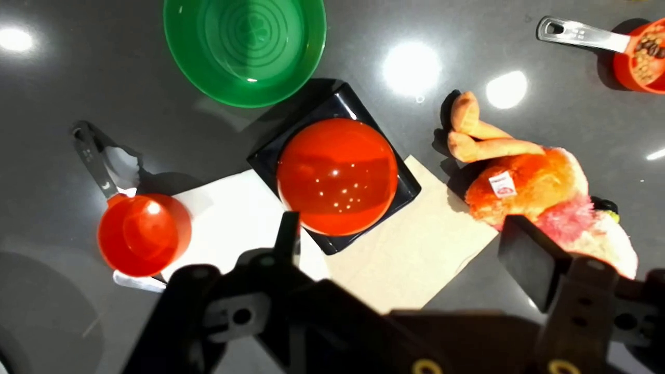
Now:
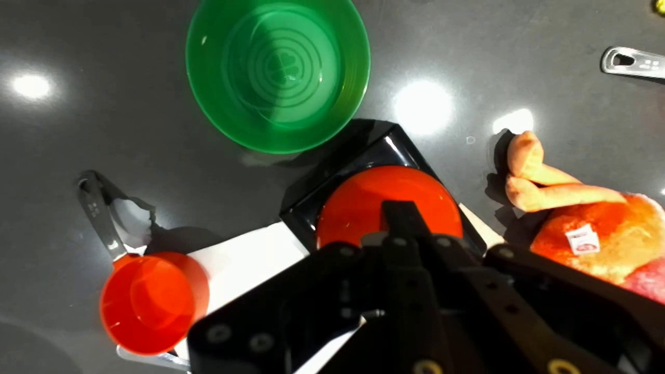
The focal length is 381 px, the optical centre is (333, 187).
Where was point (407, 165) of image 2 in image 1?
[354, 118]
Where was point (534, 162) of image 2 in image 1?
[471, 118]
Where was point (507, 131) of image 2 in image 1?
[454, 91]
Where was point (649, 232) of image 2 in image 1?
[558, 179]
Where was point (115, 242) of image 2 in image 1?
[108, 183]
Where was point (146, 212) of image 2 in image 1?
[134, 158]
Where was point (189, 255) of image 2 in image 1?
[173, 197]
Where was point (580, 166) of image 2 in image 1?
[515, 123]
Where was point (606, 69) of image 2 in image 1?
[540, 37]
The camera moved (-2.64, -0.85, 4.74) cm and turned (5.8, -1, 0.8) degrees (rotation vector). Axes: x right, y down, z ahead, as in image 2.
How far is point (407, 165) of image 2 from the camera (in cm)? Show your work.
Match in image 1: (354, 118)
Lens distortion: small
With the camera's turn undone = (354, 118) rotated by (-5.8, 1, -0.8) degrees = (360, 157)
Disparity in x = 360 − 407 = -47 px
Pixels from centre = 360 − 333 = 27 px
Depth = (focal length × move right − pixels from centre × move ahead) / disparity = (381 × (-2.64) − 27 × 4.74) / (-47) = (-1005.84 − 127.98) / (-47) = -1133.82 / (-47) = 24.1 cm
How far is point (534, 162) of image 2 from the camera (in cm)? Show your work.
Match in image 1: (471, 118)
Lens distortion: small
With the camera's turn undone = (471, 118) rotated by (-5.8, 1, -0.8) degrees = (476, 155)
Disparity in x = 476 − 534 = -58 px
Pixels from centre = 476 − 333 = 143 px
Depth = (focal length × move right − pixels from centre × move ahead) / disparity = (381 × (-2.64) − 143 × 4.74) / (-58) = (-1005.84 − 677.82) / (-58) = -1683.66 / (-58) = 29.0 cm
